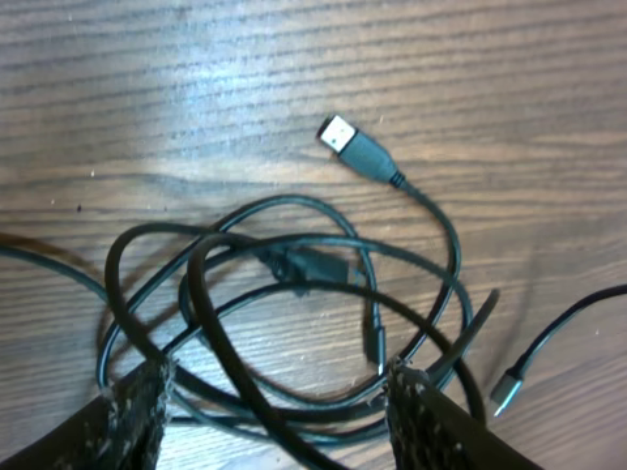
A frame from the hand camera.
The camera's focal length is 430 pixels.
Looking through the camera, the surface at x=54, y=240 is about 168 millimeters away.
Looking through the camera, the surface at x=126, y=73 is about 164 millimeters away.
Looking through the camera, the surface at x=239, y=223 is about 197 millimeters away.
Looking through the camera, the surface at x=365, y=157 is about 202 millimeters away.
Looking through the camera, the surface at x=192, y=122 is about 178 millimeters away.
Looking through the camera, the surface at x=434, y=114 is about 223 millimeters away.
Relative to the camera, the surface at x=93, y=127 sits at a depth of 164 millimeters.
